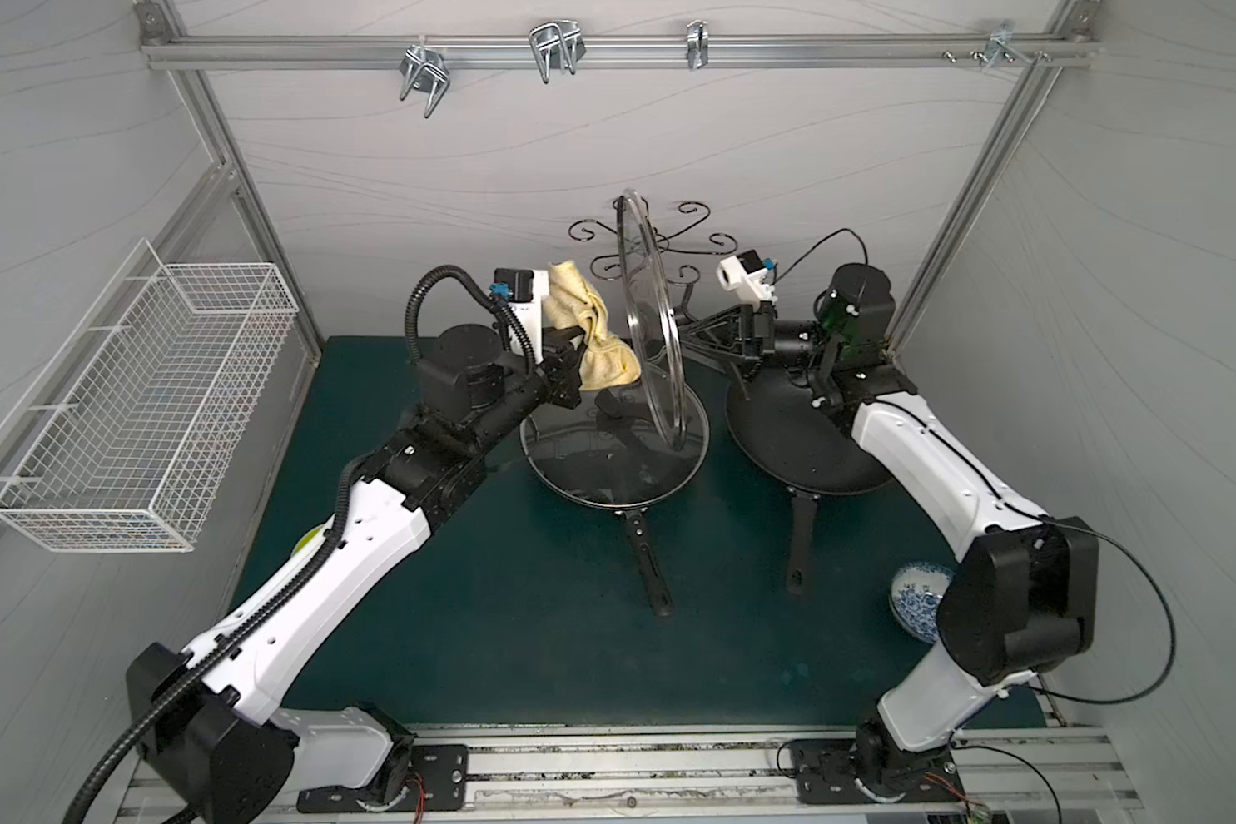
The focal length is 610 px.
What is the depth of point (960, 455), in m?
0.54
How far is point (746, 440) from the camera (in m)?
1.11
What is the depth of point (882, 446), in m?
0.59
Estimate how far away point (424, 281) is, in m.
0.47
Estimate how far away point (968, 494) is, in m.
0.51
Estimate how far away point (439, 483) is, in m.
0.50
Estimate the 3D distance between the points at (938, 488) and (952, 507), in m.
0.02
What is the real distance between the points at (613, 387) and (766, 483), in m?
0.40
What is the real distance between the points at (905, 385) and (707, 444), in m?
0.38
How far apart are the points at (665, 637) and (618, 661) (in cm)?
7.7
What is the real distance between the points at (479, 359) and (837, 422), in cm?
39.2
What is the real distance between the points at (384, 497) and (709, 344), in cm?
38.6
